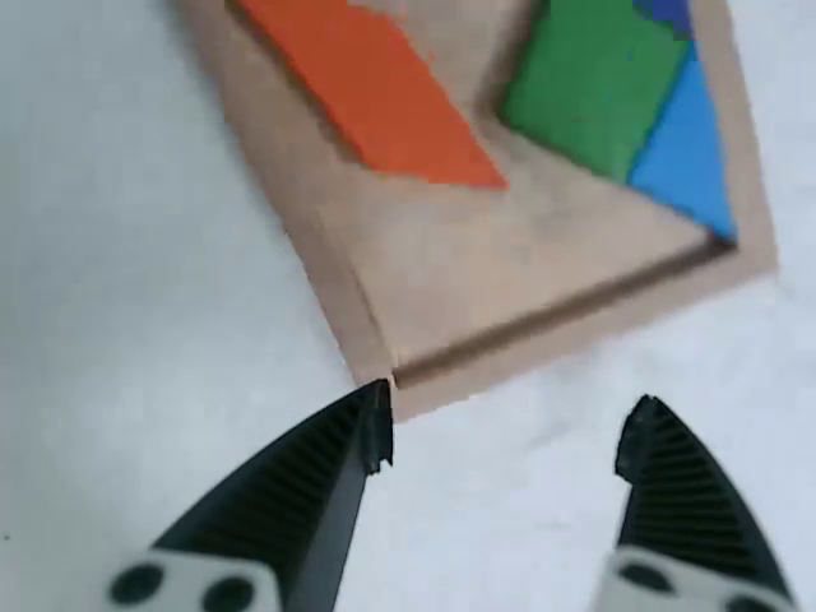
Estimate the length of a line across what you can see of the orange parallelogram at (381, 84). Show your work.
Physical span ≈ 2.6 cm
Opposite edges: (334, 123), (417, 56)
Span in pixels = √((417 − 334)² + (123 − 56)²) = 107 px
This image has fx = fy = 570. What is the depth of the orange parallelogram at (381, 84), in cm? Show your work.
Depth = focal length × physical span ÷ span in pixels = 570 × 2.6 ÷ 107 = 13.9 cm
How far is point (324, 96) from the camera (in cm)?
13.8
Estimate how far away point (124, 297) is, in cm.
14.9
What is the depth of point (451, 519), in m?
0.180
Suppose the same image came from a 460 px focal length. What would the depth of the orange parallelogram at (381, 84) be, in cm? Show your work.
Depth = focal length × physical span ÷ span in pixels = 460 × 2.6 ÷ 107 = 11.2 cm
